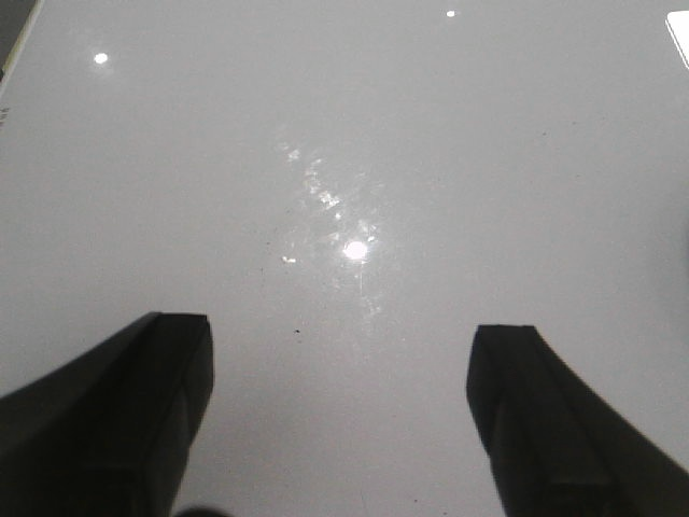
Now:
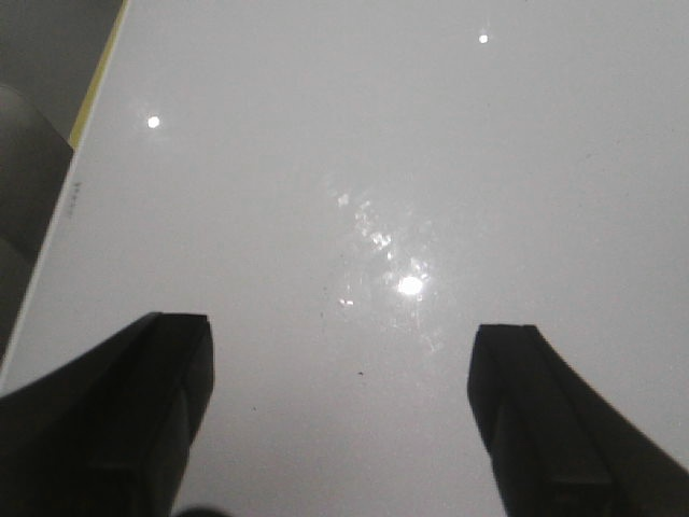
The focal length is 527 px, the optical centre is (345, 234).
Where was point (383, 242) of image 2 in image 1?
[332, 202]
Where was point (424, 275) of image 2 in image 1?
[371, 238]
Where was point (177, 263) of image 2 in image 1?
[110, 204]
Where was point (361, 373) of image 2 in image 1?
[297, 331]
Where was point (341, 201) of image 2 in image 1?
[292, 157]
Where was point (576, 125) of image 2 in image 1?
[534, 103]
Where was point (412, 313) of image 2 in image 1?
[356, 275]
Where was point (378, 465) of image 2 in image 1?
[306, 423]
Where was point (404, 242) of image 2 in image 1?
[353, 204]
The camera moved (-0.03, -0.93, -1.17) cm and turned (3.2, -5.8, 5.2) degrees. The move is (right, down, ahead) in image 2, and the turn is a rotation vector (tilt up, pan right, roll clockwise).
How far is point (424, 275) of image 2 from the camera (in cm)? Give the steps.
Match in image 1: (371, 238)
Lens distortion: small
Without the rotation = (371, 238) rotated by (-3.2, 5.8, -5.2) degrees = (427, 263)
Shift in y = 263 - 275 = -12 px
Pixels from centre = 263 - 234 = 29 px
Depth = (focal length × move down - pixels from centre × move ahead) / shift = (527 × (-0.93) - 29 × (-1.17)) / (-12) = (-490.11 - (-33.93)) / (-12) = -456.18 / (-12) = 38.0 cm
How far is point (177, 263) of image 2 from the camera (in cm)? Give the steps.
Match in image 1: (110, 204)
Lens distortion: small
Without the rotation = (110, 204) rotated by (-3.2, 5.8, -5.2) degrees = (171, 252)
Shift in y = 252 - 263 = -11 px
Pixels from centre = 252 - 234 = 18 px
Depth = (focal length × move down - pixels from centre × move ahead) / shift = (527 × (-0.93) - 18 × (-1.17)) / (-11) = (-490.11 - (-21.06)) / (-11) = -469.05 / (-11) = 42.6 cm
